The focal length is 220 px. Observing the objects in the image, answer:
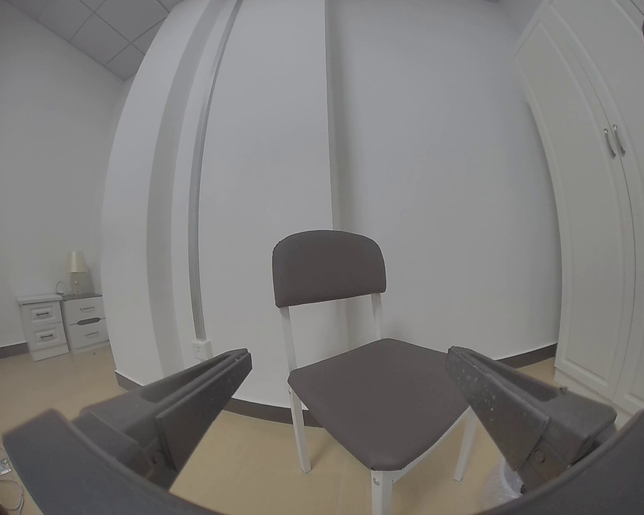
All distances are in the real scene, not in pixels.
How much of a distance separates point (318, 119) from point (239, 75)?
573 millimetres

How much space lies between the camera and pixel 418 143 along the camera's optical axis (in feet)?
3.15

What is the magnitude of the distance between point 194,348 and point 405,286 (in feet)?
3.39

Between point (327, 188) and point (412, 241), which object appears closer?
point (327, 188)

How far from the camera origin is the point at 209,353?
2.902 ft

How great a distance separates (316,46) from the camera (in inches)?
30.84

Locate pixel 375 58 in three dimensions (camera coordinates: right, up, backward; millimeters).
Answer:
(303, 1234, -992)

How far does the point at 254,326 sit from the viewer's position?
0.85 m

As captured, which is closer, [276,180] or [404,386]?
[404,386]

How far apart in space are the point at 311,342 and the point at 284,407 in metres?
0.35

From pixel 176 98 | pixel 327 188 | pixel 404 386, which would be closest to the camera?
pixel 404 386

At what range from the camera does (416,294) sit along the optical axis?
3.210 feet

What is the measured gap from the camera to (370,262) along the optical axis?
27.28 inches

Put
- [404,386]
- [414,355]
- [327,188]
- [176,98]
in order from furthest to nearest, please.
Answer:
[176,98], [327,188], [414,355], [404,386]

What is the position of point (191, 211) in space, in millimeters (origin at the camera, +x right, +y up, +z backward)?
(-602, 202, -903)

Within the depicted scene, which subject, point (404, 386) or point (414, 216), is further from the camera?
point (414, 216)

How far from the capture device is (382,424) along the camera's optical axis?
0.986 ft

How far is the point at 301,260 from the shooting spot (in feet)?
1.89

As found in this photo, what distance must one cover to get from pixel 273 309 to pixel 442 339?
82.5 centimetres

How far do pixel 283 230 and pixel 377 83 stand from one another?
1028 mm

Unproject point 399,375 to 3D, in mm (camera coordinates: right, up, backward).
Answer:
(174, -277, -449)

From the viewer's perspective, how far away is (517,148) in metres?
0.83

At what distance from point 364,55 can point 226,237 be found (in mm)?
1357
